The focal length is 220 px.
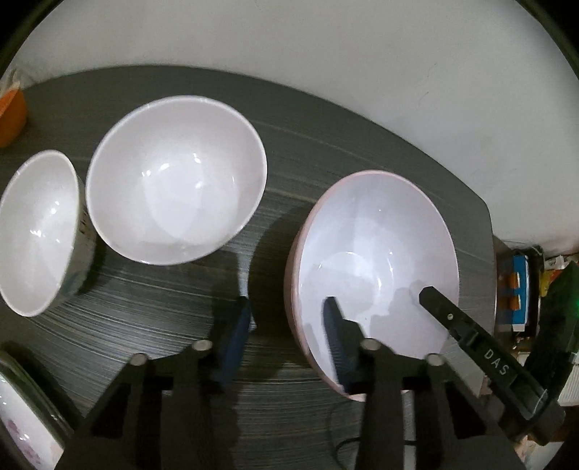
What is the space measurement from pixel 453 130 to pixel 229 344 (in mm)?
337

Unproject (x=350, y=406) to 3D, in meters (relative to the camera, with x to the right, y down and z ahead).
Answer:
(0.056, 0.148, 0.160)

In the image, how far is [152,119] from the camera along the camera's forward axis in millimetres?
105

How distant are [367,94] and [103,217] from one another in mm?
266

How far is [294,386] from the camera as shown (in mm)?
148

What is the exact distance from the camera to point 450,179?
290 millimetres

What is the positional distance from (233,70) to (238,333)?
0.800ft

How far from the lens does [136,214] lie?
0.121m

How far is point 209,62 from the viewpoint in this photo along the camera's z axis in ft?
0.537

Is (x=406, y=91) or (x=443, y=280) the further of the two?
(x=406, y=91)

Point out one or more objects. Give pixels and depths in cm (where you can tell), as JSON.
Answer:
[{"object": "pink-rimmed bowl", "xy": [376, 260], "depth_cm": 16.7}, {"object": "smaller bowl", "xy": [36, 231]}, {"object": "white bowl", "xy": [177, 181], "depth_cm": 13.9}]

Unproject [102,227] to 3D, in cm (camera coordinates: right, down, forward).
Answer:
(-9.3, -0.9, 8.3)

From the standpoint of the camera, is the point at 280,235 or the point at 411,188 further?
the point at 280,235

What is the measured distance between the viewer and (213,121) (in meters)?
0.123

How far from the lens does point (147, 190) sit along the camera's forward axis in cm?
12.9

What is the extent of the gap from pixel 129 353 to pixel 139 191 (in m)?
0.113

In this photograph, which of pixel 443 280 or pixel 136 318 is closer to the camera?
pixel 136 318

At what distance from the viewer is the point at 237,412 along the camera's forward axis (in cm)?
12.8
